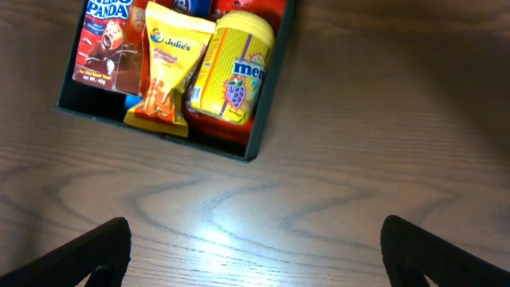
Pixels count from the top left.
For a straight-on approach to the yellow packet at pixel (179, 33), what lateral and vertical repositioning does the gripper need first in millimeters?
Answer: Adjust 70 mm left and 64 mm up.
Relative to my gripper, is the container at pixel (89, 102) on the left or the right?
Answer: Left for the container at pixel (89, 102).
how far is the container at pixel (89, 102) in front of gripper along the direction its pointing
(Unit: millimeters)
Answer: Still 198 mm.
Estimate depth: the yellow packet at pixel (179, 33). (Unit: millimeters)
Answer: Roughly 244 mm.
